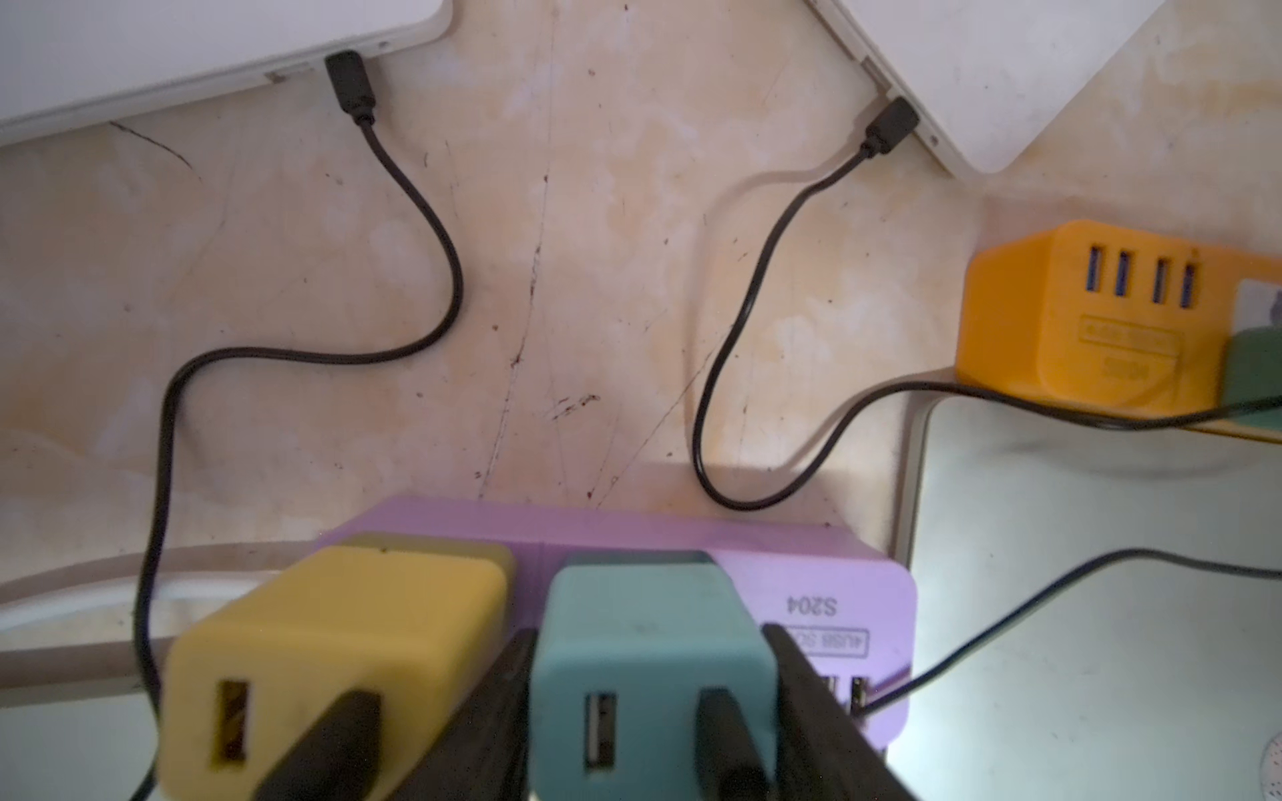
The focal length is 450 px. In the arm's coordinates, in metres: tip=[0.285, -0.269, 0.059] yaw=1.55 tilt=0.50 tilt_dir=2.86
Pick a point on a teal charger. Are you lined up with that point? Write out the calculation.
Teal charger: at (644, 604)
Going straight down, the gripper lands at: (646, 650)
Gap right in the picture ≈ -0.001 m
Gap up in the picture ≈ 0.013 m
Picture right, in the arm's axes = (cos(yaw), sin(yaw)) = (cos(1.55), sin(1.55)) = (0.021, 1.000)
Picture up, in the arm's axes = (-sin(yaw), cos(yaw)) = (-1.000, 0.021)
Move = gap right × picture right + gap up × picture up = -0.001 × (0.021, 1.000) + 0.013 × (-1.000, 0.021) = (-0.013, -0.001) m
New position = tip + move = (0.285, -0.269) + (-0.013, -0.001) = (0.272, -0.270) m
Distance to move = √((-0.013)² + (-0.001)²) = 0.013 m
Lined up (within 0.02 m)? 0.013 < 0.02, so yes
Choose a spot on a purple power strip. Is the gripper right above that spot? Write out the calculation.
Purple power strip: at (798, 590)
Going straight down, the gripper lands at: (646, 650)
Gap right in the picture ≈ 0.044 m
Gap up in the picture ≈ 0.002 m
Picture right, in the arm's axes = (cos(yaw), sin(yaw)) = (cos(1.55), sin(1.55)) = (0.021, 1.000)
Picture up, in the arm's axes = (-sin(yaw), cos(yaw)) = (-1.000, 0.021)
Move = gap right × picture right + gap up × picture up = 0.044 × (0.021, 1.000) + 0.002 × (-1.000, 0.021) = (-0.001, 0.044) m
New position = tip + move = (0.285, -0.269) + (-0.001, 0.044) = (0.284, -0.225) m
Distance to move = √((-0.001)² + 0.044²) = 0.044 m
Lined up (within 0.02 m)? 0.044 ≥ 0.02, so no
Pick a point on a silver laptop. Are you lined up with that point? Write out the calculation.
Silver laptop: at (1079, 596)
Going straight down, the gripper lands at: (646, 650)
Gap right in the picture ≈ 0.150 m
Gap up in the picture ≈ -0.011 m (measured parallel to the ground, though from here the point appears above the landing spot)
Picture right, in the arm's axes = (cos(yaw), sin(yaw)) = (cos(1.55), sin(1.55)) = (0.021, 1.000)
Picture up, in the arm's axes = (-sin(yaw), cos(yaw)) = (-1.000, 0.021)
Move = gap right × picture right + gap up × picture up = 0.150 × (0.021, 1.000) + (-0.011) × (-1.000, 0.021) = (0.014, 0.150) m
New position = tip + move = (0.285, -0.269) + (0.014, 0.150) = (0.299, -0.119) m
Distance to move = √(0.014² + 0.150²) = 0.151 m
Lined up (within 0.02 m)? 0.151 ≥ 0.02, so no
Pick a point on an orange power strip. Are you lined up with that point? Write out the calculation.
Orange power strip: at (1040, 327)
Going straight down, the gripper lands at: (646, 650)
Gap right in the picture ≈ 0.118 m
Gap up in the picture ≈ 0.069 m
Picture right, in the arm's axes = (cos(yaw), sin(yaw)) = (cos(1.55), sin(1.55)) = (0.021, 1.000)
Picture up, in the arm's axes = (-sin(yaw), cos(yaw)) = (-1.000, 0.021)
Move = gap right × picture right + gap up × picture up = 0.118 × (0.021, 1.000) + 0.069 × (-1.000, 0.021) = (-0.067, 0.119) m
New position = tip + move = (0.285, -0.269) + (-0.067, 0.119) = (0.218, -0.150) m
Distance to move = √((-0.067)² + 0.119²) = 0.137 m
Lined up (within 0.02 m)? 0.137 ≥ 0.02, so no
